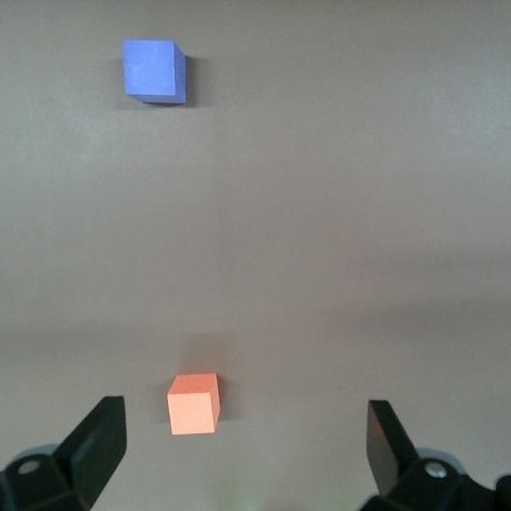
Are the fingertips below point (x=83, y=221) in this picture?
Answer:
Yes
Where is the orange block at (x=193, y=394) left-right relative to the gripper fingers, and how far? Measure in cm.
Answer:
10.3 centimeters to the left
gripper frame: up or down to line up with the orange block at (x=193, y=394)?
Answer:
Down
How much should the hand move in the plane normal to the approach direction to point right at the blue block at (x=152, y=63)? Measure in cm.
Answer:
13.2 centimeters to the left / 24.8 centimeters up
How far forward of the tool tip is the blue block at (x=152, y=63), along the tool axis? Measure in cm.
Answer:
34.7 centimeters
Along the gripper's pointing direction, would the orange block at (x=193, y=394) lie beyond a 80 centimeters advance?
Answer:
No
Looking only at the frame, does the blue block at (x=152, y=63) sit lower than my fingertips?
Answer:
No
